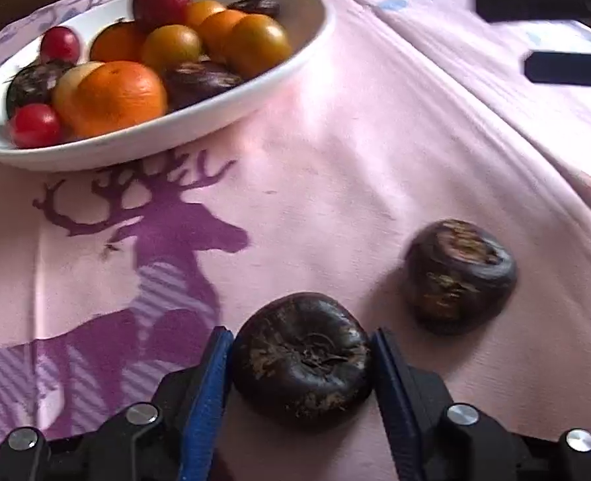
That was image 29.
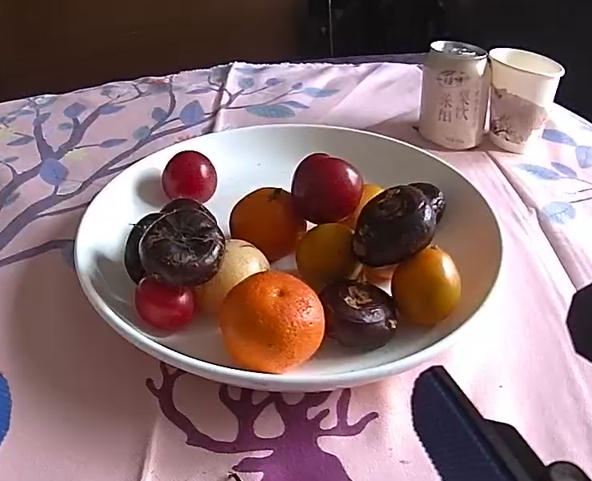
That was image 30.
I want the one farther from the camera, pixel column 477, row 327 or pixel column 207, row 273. Pixel column 477, row 327.
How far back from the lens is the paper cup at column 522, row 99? 393 millimeters.
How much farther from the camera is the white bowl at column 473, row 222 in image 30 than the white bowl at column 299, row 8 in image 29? 40 millimeters.
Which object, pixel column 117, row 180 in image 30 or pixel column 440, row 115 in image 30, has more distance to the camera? Pixel column 440, row 115 in image 30.
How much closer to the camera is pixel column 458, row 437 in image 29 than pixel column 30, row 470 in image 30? 110 millimeters.
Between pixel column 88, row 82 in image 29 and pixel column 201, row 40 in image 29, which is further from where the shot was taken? Pixel column 201, row 40 in image 29.
